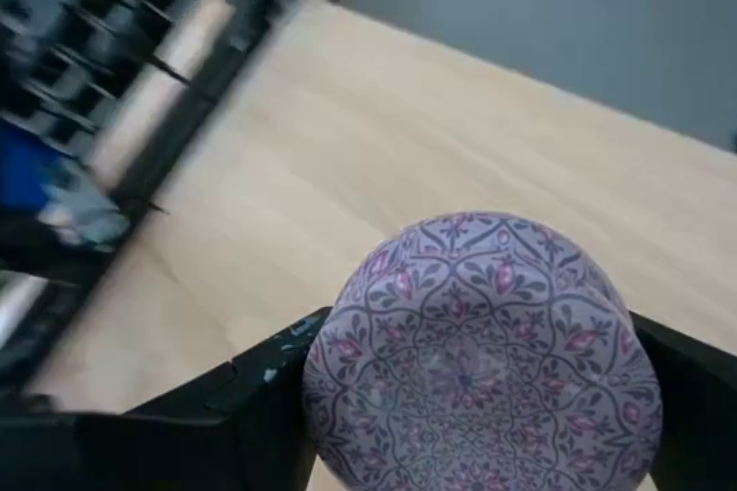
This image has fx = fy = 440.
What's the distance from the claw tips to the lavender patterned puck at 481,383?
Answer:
1.4 inches
